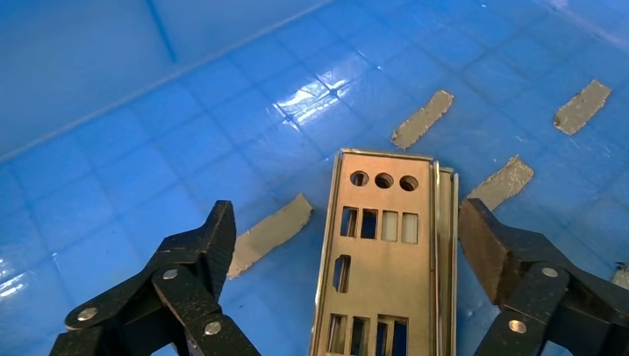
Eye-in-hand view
distance pixel x=324, y=352 and pixel x=60, y=260
Use cm. Return JSON.

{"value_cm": 12.1}

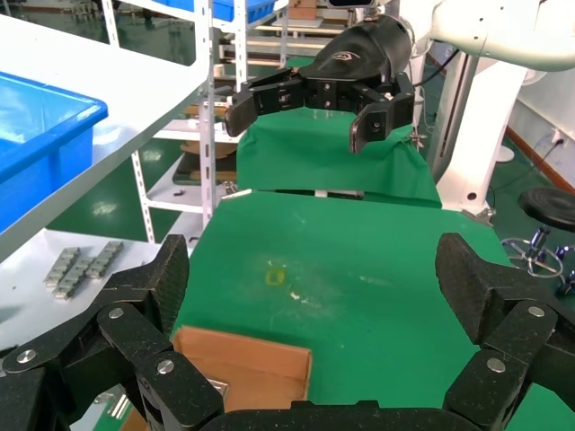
distance pixel x=574, y=199 and pixel x=376, y=127
Use cm. Return JSON.

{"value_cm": 198.1}

